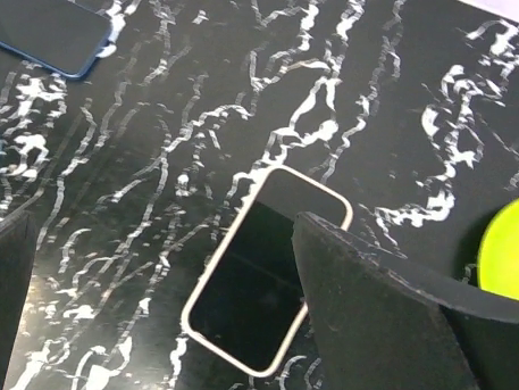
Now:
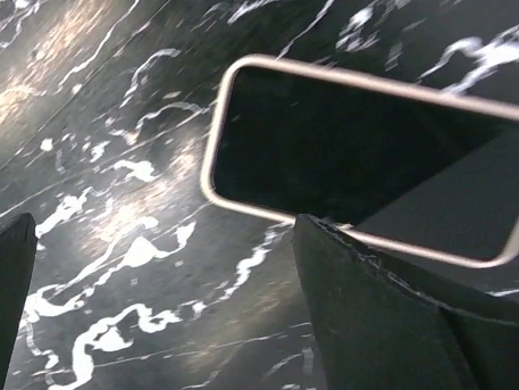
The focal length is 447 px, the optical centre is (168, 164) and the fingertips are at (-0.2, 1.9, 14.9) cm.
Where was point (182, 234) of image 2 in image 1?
[124, 350]
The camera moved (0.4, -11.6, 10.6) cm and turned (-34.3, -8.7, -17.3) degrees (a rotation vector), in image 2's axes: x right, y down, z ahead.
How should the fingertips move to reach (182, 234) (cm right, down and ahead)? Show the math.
Match in image 1: (124, 350)
Lens distortion: small
With the camera's turn undone = (124, 350) rotated by (34.3, 8.7, 17.3) degrees = (183, 65)
Disparity in y = 65 - 234 = -169 px
Pixels from centre = 65 - 164 = -99 px
Depth = (focal length · move down - pixels from centre · move ahead) / disparity = (447 · (-11.6) - (-99) · 10.6) / (-169) = (-5185.2 - (-1049.4)) / (-169) = -4135.8 / (-169) = 24.5 cm
Right of the camera = (x - centre x) · depth / focal length = (182 - 168) · 24.5 / 447 = 0.8 cm
Down from the camera = (y - centre y) · depth / focal length = (234 - 164) · 24.5 / 447 = 3.8 cm
From the fingertips = (right, down, depth) - fingertips = (0.8, 3.8, 24.5) - (-0.2, 1.9, 14.9) = (1.0, 1.9, 9.6) cm
Between the fingers? no
